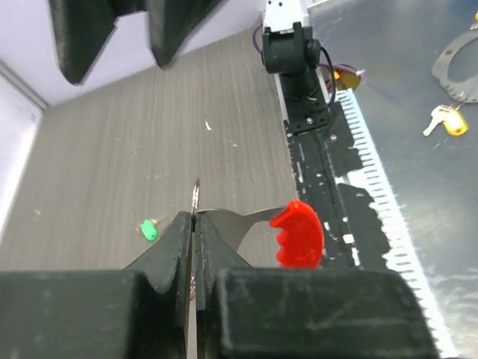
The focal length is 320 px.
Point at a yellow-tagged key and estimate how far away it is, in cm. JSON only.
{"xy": [455, 123], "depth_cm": 46.4}
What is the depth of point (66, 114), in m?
0.95
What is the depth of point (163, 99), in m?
0.79
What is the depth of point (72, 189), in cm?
76.0
